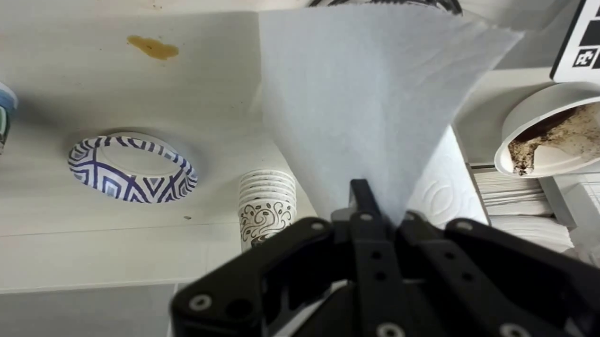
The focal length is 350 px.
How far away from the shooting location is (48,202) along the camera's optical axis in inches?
22.28

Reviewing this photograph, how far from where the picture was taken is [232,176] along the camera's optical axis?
20.70 inches

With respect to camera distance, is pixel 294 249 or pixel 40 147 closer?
pixel 294 249

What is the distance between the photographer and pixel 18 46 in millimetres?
324

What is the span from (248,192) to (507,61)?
1.166ft

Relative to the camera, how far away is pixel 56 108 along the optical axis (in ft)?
1.29

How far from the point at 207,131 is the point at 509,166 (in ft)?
1.27

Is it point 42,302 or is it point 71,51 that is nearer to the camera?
point 71,51

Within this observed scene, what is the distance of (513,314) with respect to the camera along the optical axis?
2.84 inches

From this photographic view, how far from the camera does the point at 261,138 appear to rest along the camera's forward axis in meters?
0.45

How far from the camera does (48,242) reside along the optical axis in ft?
2.20

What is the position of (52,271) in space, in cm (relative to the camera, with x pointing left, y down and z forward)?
(46.2, 19.3, 65.0)

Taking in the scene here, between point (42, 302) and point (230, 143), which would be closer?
point (230, 143)

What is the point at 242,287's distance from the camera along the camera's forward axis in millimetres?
90

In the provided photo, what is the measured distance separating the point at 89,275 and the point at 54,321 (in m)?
0.09

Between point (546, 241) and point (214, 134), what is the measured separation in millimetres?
472

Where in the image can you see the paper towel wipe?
[360,93]

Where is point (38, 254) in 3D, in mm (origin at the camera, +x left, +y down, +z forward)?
(498, 164, 663)
